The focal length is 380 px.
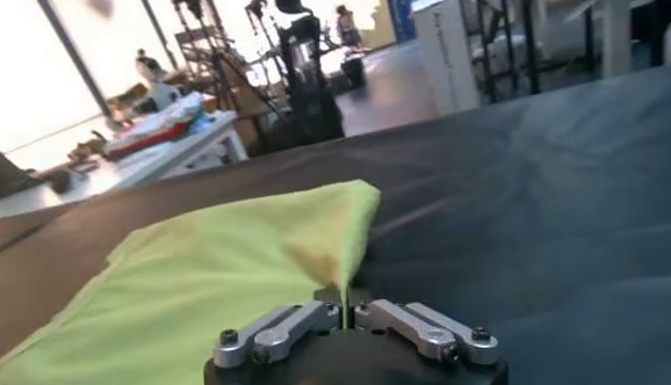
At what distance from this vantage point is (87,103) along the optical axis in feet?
11.853

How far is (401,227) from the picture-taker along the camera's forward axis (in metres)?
0.304

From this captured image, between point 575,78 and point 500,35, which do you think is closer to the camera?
point 575,78

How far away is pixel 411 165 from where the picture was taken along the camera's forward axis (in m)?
0.400

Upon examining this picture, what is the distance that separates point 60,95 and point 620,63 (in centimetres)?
406.3

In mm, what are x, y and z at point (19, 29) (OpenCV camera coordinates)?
(-2687, -1383, 3170)

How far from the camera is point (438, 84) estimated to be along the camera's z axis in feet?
3.505

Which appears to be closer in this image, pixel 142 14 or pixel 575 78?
pixel 575 78

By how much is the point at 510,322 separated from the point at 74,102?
4.264 metres

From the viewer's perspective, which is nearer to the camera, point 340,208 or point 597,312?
point 597,312

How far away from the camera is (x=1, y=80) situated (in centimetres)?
299.9

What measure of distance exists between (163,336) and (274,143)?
1777mm

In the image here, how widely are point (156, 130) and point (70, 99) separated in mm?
3175

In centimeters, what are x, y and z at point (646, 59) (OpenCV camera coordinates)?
(199.7, -85.3, 253.3)

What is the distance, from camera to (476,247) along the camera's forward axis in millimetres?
254

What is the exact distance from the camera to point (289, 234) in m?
0.281

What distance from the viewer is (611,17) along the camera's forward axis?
1.092 m
